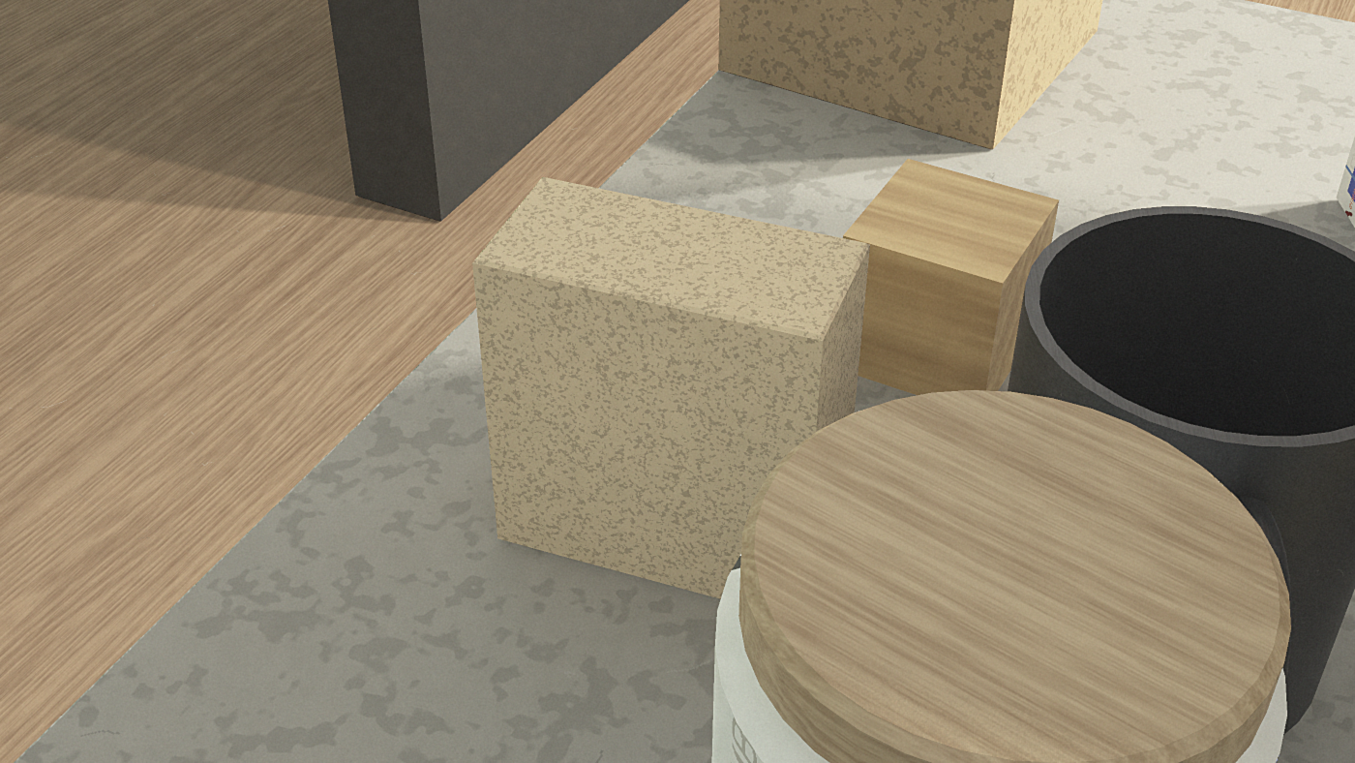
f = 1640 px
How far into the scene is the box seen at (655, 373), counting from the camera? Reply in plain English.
36.0 cm.
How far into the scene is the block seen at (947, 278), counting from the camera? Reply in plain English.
43.1 cm.
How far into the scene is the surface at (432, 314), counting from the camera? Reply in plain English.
153.7 cm.
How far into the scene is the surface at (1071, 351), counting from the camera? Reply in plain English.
37.9 cm.
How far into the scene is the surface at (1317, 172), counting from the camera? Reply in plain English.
55.1 cm.
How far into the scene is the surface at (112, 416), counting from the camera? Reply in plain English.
142.0 cm.
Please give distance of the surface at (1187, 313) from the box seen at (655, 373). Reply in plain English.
My estimate is 12.5 cm.
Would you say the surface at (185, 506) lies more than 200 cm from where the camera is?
no
